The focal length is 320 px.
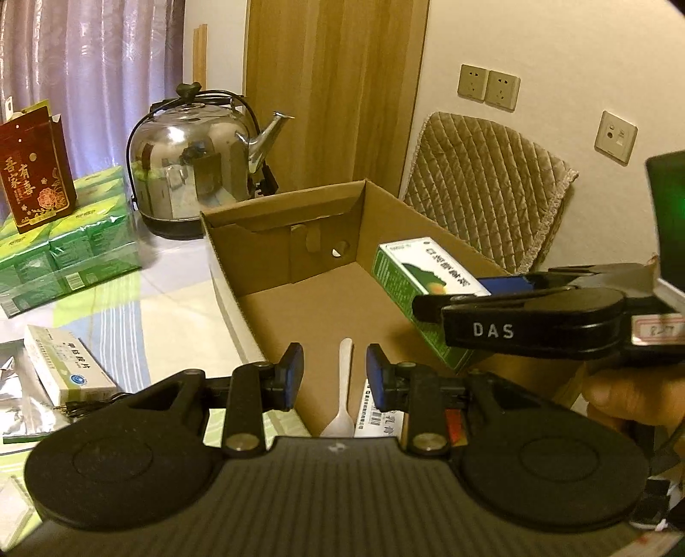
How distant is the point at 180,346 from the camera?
1.056ft

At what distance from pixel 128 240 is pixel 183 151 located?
6.33 inches

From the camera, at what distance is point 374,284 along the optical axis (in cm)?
43.8

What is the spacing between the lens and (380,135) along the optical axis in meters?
0.826

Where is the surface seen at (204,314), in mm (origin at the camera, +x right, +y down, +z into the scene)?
(-162, 49, 366)

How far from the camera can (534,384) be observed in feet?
0.757

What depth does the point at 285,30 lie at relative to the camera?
20.04 inches

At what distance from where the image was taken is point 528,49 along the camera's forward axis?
19.68 inches

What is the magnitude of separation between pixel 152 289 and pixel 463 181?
703 millimetres

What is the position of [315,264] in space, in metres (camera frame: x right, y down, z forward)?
(-0.029, -0.014, 0.427)

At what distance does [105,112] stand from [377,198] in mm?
1273

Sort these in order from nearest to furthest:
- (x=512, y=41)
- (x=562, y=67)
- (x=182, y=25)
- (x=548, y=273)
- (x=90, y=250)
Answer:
1. (x=548, y=273)
2. (x=90, y=250)
3. (x=562, y=67)
4. (x=512, y=41)
5. (x=182, y=25)

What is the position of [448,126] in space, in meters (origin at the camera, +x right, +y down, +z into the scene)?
(0.282, -0.375, 0.715)

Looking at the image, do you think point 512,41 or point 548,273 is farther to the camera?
point 512,41

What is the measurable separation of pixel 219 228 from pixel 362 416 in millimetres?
236

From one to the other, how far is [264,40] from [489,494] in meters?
0.705

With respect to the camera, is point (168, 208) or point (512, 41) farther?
point (512, 41)

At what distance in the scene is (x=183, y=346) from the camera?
1.062 ft

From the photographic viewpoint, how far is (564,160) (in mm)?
546

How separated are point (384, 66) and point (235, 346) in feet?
2.472

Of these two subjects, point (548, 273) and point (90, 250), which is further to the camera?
point (90, 250)

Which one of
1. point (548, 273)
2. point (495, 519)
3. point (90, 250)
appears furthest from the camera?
point (90, 250)

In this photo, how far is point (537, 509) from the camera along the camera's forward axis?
0.116 feet
